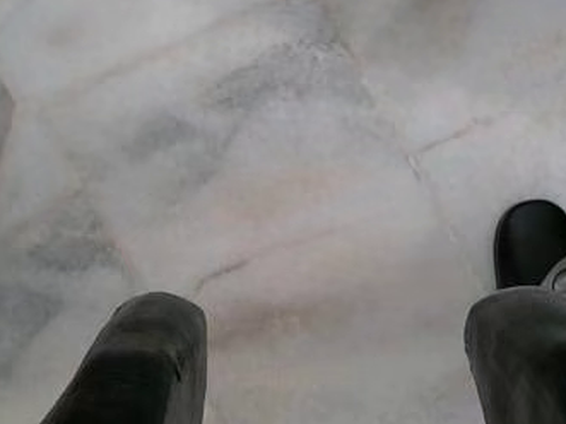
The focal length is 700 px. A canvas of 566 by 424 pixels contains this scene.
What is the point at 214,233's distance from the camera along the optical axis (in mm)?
650

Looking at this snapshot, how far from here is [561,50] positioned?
60.0 cm

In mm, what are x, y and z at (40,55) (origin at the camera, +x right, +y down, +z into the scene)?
(-235, -151, 693)

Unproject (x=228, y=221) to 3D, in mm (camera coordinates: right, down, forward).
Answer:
(-50, 10, 648)

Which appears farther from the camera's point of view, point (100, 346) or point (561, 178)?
point (561, 178)

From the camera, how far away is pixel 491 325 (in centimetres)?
9.1

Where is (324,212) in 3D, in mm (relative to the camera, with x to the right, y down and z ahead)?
(37, 2, 631)

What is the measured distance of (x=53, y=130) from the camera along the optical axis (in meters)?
0.687

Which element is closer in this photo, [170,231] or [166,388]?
[166,388]

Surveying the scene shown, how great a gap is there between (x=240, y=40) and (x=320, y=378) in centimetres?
31.7

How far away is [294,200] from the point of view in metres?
0.637

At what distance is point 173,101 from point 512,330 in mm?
604

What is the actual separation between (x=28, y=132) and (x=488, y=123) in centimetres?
43.5

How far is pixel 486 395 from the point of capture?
0.096 meters

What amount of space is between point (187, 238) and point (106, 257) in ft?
0.272

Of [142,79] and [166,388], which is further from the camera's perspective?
[142,79]

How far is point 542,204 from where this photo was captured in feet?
1.928

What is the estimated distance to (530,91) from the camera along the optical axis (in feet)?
1.976

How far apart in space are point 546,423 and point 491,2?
1.955 ft

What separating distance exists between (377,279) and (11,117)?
39.1 centimetres

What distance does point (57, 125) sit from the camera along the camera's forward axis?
68.7 cm
